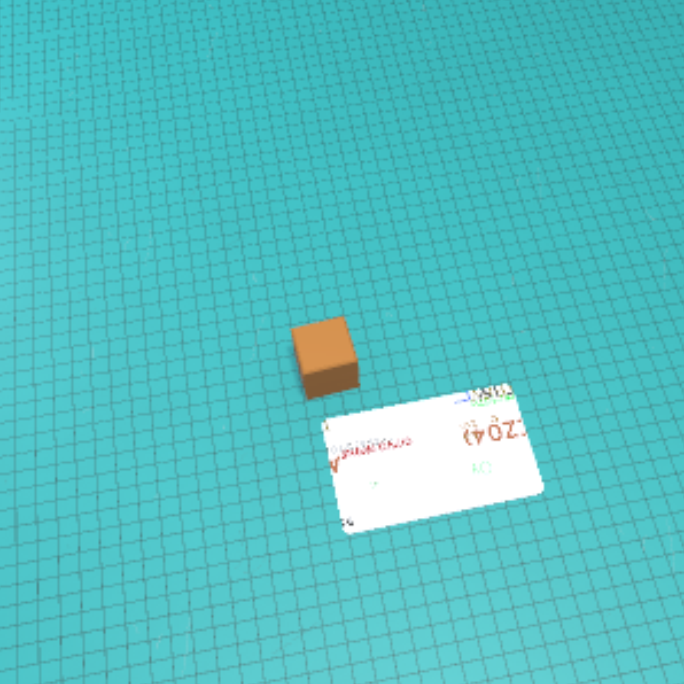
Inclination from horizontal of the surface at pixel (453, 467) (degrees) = 0
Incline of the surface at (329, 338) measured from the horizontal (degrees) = 0
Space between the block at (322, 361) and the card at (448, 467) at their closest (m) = 0.011
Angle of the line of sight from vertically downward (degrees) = 32
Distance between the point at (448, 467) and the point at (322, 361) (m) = 0.070
